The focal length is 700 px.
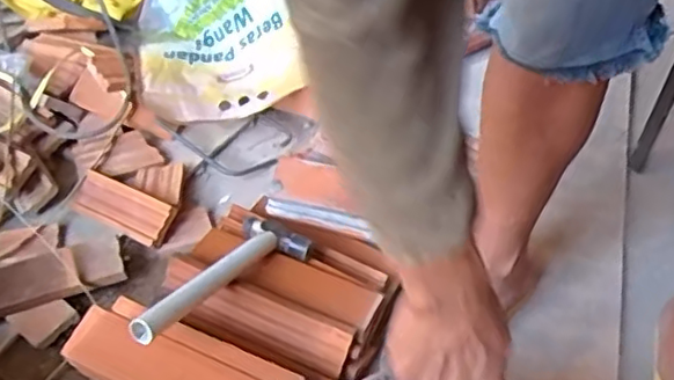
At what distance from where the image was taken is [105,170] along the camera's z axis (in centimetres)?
99.3

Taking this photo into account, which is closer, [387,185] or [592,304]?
[387,185]

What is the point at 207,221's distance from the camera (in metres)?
0.944

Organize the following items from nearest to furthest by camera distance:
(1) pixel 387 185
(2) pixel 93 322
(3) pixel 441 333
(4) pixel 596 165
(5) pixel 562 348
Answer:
1. (1) pixel 387 185
2. (3) pixel 441 333
3. (2) pixel 93 322
4. (5) pixel 562 348
5. (4) pixel 596 165

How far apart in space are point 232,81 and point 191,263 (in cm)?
32.8

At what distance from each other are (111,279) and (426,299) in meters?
0.515

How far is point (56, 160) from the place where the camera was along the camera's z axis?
100.2 centimetres

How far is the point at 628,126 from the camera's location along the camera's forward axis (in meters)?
1.026

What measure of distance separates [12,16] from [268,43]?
18.10 inches

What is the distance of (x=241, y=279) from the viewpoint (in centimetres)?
78.0

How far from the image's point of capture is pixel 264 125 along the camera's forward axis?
1.074 m

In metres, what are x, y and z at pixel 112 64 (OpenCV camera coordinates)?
(-0.315, -0.177, 0.991)

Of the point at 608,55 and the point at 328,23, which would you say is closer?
the point at 328,23

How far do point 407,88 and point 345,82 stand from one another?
0.032 meters

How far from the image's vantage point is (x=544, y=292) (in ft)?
2.859

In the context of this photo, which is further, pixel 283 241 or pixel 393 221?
pixel 283 241

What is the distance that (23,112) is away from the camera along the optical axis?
3.200 feet

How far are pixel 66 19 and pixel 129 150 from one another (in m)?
0.266

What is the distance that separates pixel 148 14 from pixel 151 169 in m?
0.292

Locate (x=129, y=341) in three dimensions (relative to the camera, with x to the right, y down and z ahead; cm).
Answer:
(-21.8, 15.8, 73.8)

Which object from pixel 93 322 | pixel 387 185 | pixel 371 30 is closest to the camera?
pixel 371 30

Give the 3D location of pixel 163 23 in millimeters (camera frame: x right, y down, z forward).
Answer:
(-272, -261, 1104)

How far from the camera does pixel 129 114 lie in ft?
3.329
